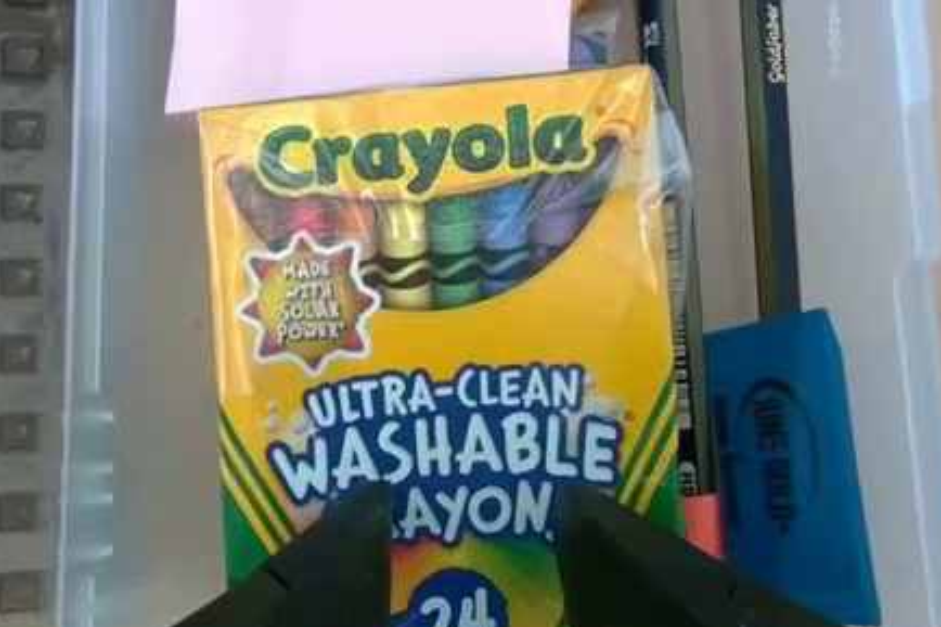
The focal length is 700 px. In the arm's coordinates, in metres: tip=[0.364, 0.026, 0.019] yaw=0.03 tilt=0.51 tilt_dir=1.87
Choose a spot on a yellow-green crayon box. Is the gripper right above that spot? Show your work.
Yellow-green crayon box: at (443, 343)
Going straight down, the gripper lands at: (478, 520)
Gap right in the image ~ -0.004 m
Gap up in the image ~ 0.025 m
Image right, in the arm's axes = (cos(yaw), sin(yaw)) = (cos(0.03), sin(0.03)) = (1.000, 0.030)
Image up, in the arm's axes = (-sin(yaw), cos(yaw)) = (-0.030, 1.000)
Move = gap right * image right + gap up * image up = -0.004 * (1.000, 0.030) + 0.025 * (-0.030, 1.000) = (-0.005, 0.025) m
Target = tip + move = (0.364, 0.026) + (-0.005, 0.025) = (0.359, 0.051) m
Distance to move = sqrt((-0.005)**2 + 0.025**2) = 0.025 m
Lined up (within 0.02 m)? 0.025 >= 0.02, so no
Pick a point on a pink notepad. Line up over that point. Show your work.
Pink notepad: at (261, 50)
Going straight down, the gripper lands at: (478, 520)
Gap right in the image ~ -0.038 m
Gap up in the image ~ 0.083 m
Image right, in the arm's axes = (cos(yaw), sin(yaw)) = (cos(0.03), sin(0.03)) = (1.000, 0.030)
Image up, in the arm's axes = (-sin(yaw), cos(yaw)) = (-0.030, 1.000)
Move = gap right * image right + gap up * image up = -0.038 * (1.000, 0.030) + 0.083 * (-0.030, 1.000) = (-0.040, 0.082) m
Target = tip + move = (0.364, 0.026) + (-0.040, 0.082) = (0.324, 0.108) m
Distance to move = sqrt((-0.040)**2 + 0.082**2) = 0.091 m
Already lined up (within 0.02 m)? 0.091 >= 0.02, so no
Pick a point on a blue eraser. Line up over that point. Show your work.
Blue eraser: at (777, 372)
Going straight down, the gripper lands at: (478, 520)
Gap right in the image ~ 0.049 m
Gap up in the image ~ 0.024 m
Image right, in the arm's axes = (cos(yaw), sin(yaw)) = (cos(0.03), sin(0.03)) = (1.000, 0.030)
Image up, in the arm's axes = (-sin(yaw), cos(yaw)) = (-0.030, 1.000)
Move = gap right * image right + gap up * image up = 0.049 * (1.000, 0.030) + 0.024 * (-0.030, 1.000) = (0.048, 0.025) m
Target = tip + move = (0.364, 0.026) + (0.048, 0.025) = (0.412, 0.051) m
Distance to move = sqrt(0.048**2 + 0.025**2) = 0.054 m
Already lined up (within 0.02 m)? 0.054 >= 0.02, so no
